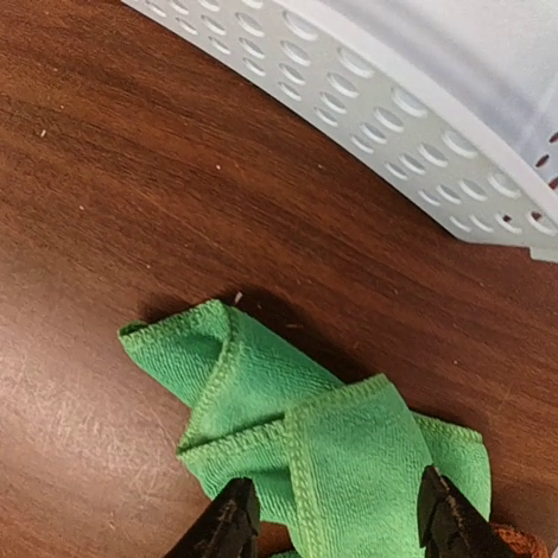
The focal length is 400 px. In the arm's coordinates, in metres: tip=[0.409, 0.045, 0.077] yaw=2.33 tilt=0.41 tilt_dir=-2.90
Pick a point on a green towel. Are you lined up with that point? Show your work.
Green towel: at (334, 454)
Going straight down, the gripper lands at: (319, 448)
Gap right in the image ≈ 0.005 m
Gap up in the image ≈ -0.003 m
Image right, in the arm's axes = (cos(yaw), sin(yaw)) = (cos(2.33), sin(2.33)) = (-0.688, 0.725)
Image up, in the arm's axes = (-sin(yaw), cos(yaw)) = (-0.725, -0.688)
Move = gap right × image right + gap up × image up = 0.005 × (-0.688, 0.725) + (-0.003) × (-0.725, -0.688) = (-0.001, 0.006) m
New position = tip + move = (0.409, 0.045) + (-0.001, 0.006) = (0.408, 0.051) m
Length of the move = √((-0.001)² + 0.006²) = 0.006 m
Lined up (within 0.02 m)? 0.006 < 0.02, so yes
